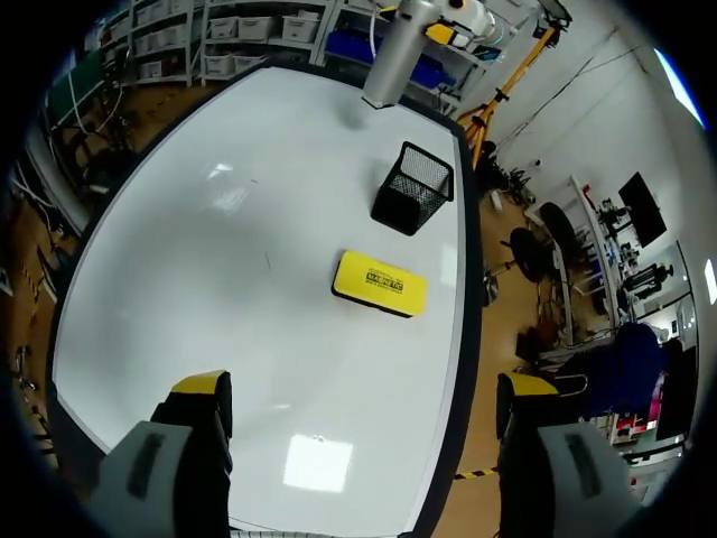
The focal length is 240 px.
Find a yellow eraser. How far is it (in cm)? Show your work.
Location: (366, 280)
Edge pixels: (338, 271), (425, 300)
Size in pixels = √((425 - 338)² + (300 - 271)²) = 92 px
Actual size ≈ 11.0 cm
Distance = focal length · actual size / size in pixels = 240 · 11.0 / 92 = 28.7 cm
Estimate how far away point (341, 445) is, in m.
0.21
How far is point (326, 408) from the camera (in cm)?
22.4
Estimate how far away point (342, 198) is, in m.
0.33
